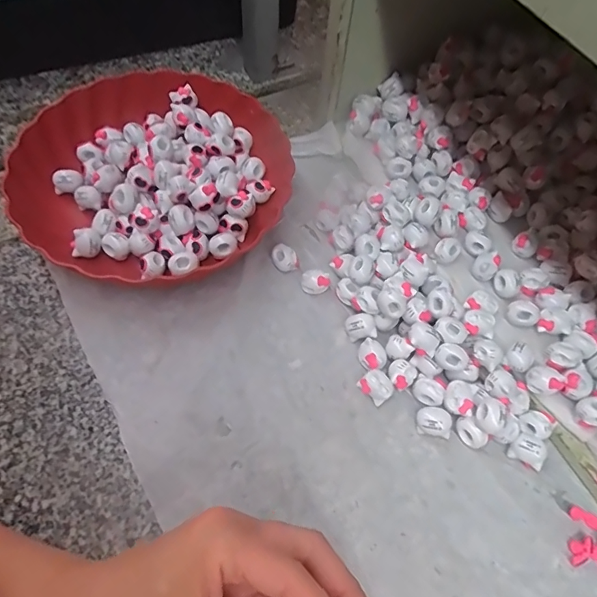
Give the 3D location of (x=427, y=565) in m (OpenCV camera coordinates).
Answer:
(0.089, 0.185, 0.313)

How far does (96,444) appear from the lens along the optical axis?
338 millimetres

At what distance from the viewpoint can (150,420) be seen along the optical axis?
1.124 ft

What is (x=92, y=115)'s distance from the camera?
1.474 ft

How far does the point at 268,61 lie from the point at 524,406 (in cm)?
44.4

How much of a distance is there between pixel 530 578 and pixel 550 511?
49 mm

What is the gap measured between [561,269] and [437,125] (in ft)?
0.59

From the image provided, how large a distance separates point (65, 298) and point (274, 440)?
0.22 meters

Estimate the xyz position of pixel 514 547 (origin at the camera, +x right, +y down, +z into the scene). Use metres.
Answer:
(0.155, 0.178, 0.324)

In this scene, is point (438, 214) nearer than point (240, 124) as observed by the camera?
Yes

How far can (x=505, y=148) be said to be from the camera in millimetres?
434

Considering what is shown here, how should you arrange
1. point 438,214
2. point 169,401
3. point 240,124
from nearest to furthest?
point 169,401, point 438,214, point 240,124

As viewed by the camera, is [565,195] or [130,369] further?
[565,195]

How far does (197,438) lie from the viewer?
33.8 cm

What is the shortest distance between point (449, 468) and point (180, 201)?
313 millimetres

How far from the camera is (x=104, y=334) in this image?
379mm

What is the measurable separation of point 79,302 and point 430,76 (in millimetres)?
401

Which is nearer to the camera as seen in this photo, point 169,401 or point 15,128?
point 169,401

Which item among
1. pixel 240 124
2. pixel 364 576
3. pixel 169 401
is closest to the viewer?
pixel 364 576

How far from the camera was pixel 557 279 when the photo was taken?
1.315ft

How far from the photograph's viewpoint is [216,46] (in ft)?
1.83

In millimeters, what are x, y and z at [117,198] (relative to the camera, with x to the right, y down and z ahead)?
(-163, -90, 406)

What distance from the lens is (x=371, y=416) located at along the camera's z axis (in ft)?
1.18
